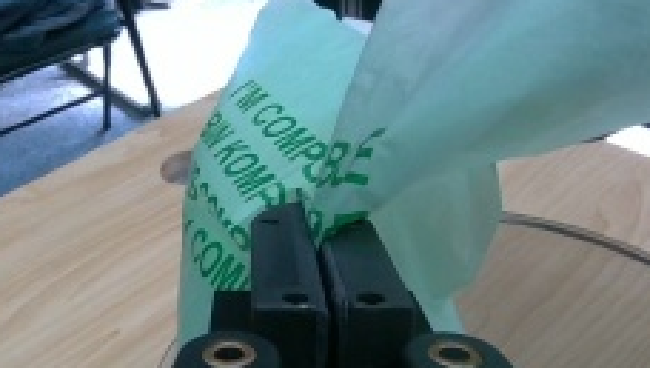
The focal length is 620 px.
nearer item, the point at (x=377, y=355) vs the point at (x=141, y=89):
the point at (x=377, y=355)
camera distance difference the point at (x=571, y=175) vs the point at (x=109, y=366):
15cm
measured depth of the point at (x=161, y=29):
224cm
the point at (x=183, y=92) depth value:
186cm
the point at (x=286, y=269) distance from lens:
9cm
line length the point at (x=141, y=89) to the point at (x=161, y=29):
54cm
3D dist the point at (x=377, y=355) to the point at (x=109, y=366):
31cm
